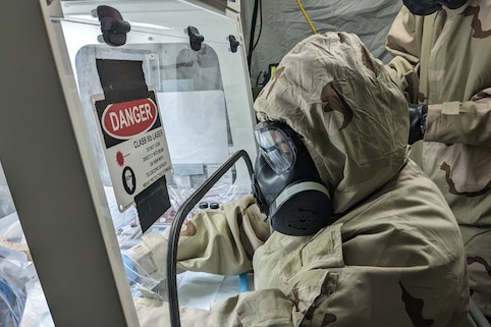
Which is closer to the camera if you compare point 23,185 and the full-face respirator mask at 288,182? point 23,185
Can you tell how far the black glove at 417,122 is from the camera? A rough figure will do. approx. 1.64 metres
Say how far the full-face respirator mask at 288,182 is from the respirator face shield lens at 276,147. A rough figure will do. approx. 0.08 metres
